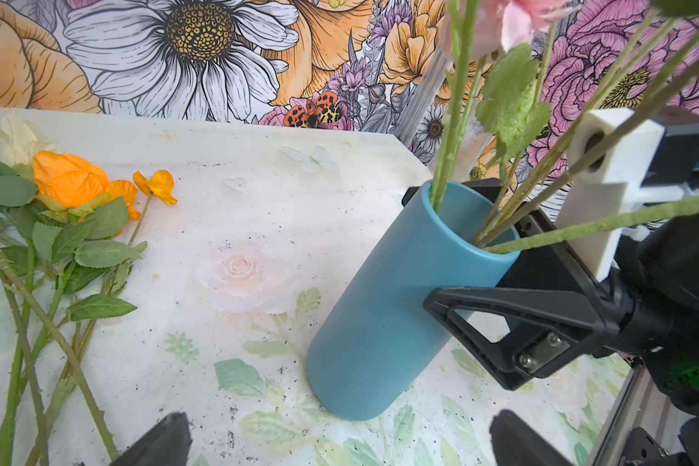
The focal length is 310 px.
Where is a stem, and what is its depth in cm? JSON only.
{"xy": [11, 300], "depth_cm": 24.5}
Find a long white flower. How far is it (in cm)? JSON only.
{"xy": [161, 42], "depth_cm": 46.8}
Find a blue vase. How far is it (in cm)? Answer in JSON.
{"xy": [378, 340], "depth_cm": 22.3}
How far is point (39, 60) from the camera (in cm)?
41.2
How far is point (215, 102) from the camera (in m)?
0.571
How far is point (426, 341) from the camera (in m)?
0.216
